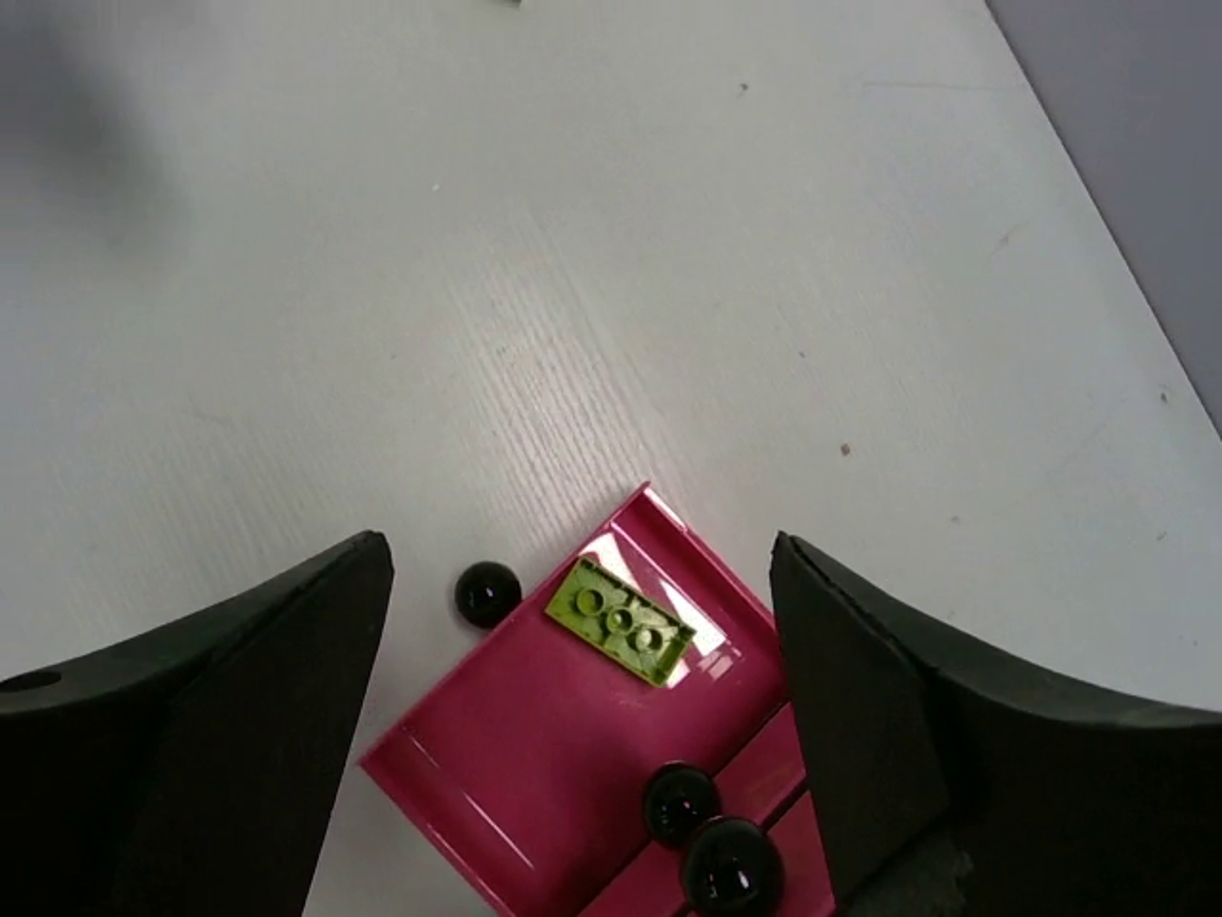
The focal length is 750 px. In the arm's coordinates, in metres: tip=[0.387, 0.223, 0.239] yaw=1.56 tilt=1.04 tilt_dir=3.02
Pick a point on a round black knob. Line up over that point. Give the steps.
Round black knob: pixel (485, 591)
Spot straight below the gripper: (515, 567)
Offset right in the image ≈ -0.013 m
Offset up in the image ≈ -0.011 m
Image right, in the arm's axes = (cos(yaw), sin(yaw)) = (cos(1.56), sin(1.56)) = (0.011, 1.000)
Image up, in the arm's axes = (-sin(yaw), cos(yaw)) = (-1.000, 0.011)
Move = offset right * image right + offset up * image up = -0.013 * (0.011, 1.000) + (-0.011) * (-1.000, 0.011) = (0.011, -0.013) m
New position = tip + move = (0.387, 0.223) + (0.011, -0.013) = (0.398, 0.210) m
Distance to move = sqrt(0.011^2 + (-0.013)^2) = 0.017 m
Lined up before moving (within 0.02 m)? 0.017 < 0.02, so yes
